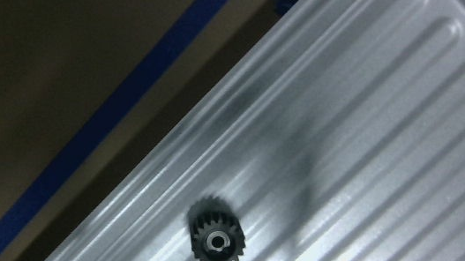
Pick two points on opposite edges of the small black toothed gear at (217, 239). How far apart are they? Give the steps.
Actual size ~ 2.1 cm
Endpoints: (191, 241), (243, 238)
Apparent size = sqrt((243 - 191)**2 + (241 - 238)**2) = 52 px
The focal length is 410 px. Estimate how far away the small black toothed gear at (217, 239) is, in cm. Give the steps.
Depth = focal length * actual size / apparent size = 410 * 2.1 / 52 = 16.6 cm
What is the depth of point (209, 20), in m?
0.164
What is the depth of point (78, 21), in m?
0.165
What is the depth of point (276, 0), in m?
0.163
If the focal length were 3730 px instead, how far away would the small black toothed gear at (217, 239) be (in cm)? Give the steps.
Depth = focal length * actual size / apparent size = 3730 * 2.1 / 52 = 150.6 cm
